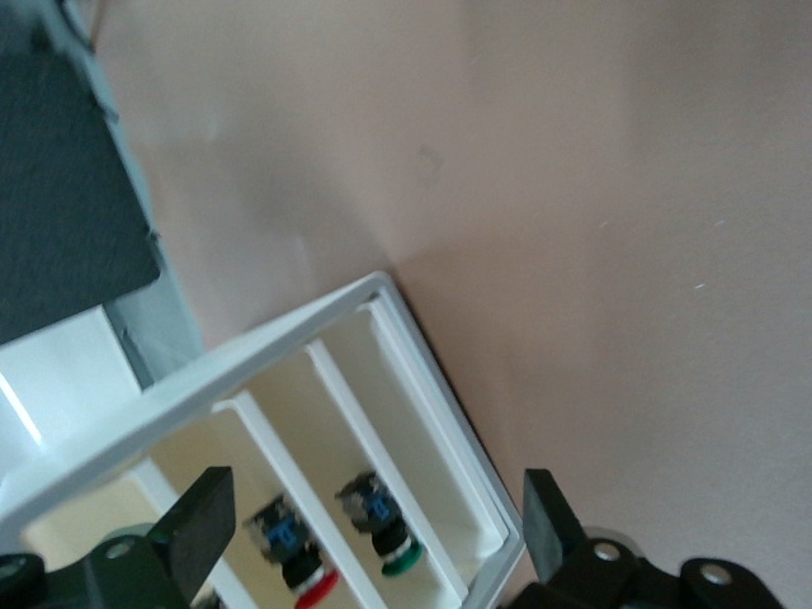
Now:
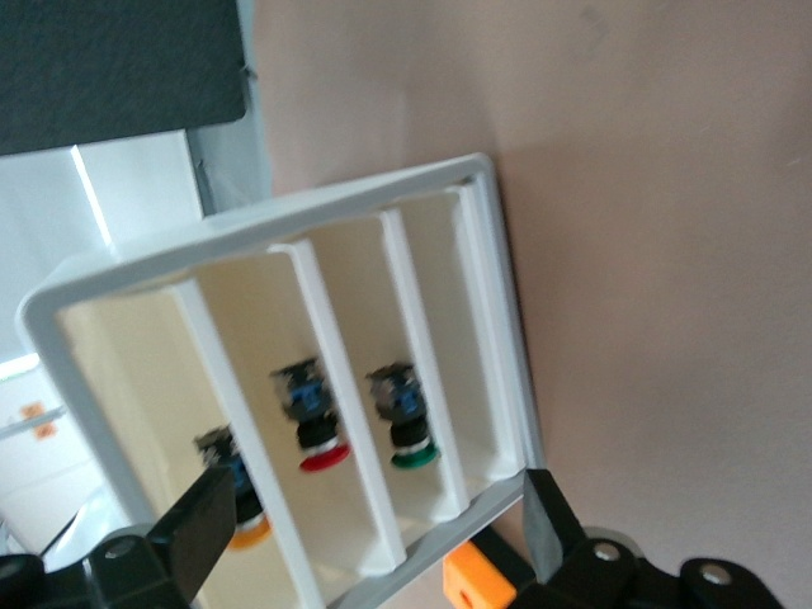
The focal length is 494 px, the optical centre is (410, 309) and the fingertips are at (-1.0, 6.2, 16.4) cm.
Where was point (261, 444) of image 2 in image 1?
[249, 598]
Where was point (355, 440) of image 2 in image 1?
[340, 563]
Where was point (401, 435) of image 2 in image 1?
[383, 543]
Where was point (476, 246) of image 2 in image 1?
[398, 348]
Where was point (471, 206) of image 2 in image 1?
[383, 316]
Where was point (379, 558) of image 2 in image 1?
out of view
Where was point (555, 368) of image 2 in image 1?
[500, 433]
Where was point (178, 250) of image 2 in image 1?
[129, 436]
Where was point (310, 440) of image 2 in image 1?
[297, 578]
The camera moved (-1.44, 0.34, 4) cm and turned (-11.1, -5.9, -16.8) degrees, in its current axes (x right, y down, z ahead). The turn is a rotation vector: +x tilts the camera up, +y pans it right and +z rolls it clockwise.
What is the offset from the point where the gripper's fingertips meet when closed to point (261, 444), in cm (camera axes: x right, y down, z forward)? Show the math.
In image 1: (249, 598)
Lens distortion: small, but the shift is too small to rely on once the turn is undone
Depth ≈ 28.8 cm
Right of the camera = (x − centre x) × depth ÷ focal length = (261 − 410) × 28.8 ÷ 494 = -8.7 cm
Down from the camera = (y − centre y) × depth ÷ focal length = (444 − 309) × 28.8 ÷ 494 = 7.9 cm
Offset = (right, down, depth) − fingertips = (-8.7, 7.9, 28.8) − (-1.0, 6.2, 16.4) = (-7.7, 1.7, 12.4) cm
Between the fingers? no
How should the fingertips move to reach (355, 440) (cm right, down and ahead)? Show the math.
In image 1: (340, 563)
Lens distortion: small, but the shift is too small to rely on once the turn is undone
Depth ≈ 32.4 cm
Right of the camera = (x − centre x) × depth ÷ focal length = (355 − 410) × 32.4 ÷ 494 = -3.6 cm
Down from the camera = (y − centre y) × depth ÷ focal length = (440 − 309) × 32.4 ÷ 494 = 8.6 cm
Offset = (right, down, depth) − fingertips = (-3.6, 8.6, 32.4) − (-1.0, 6.2, 16.4) = (-2.6, 2.4, 16.0) cm
Between the fingers? no
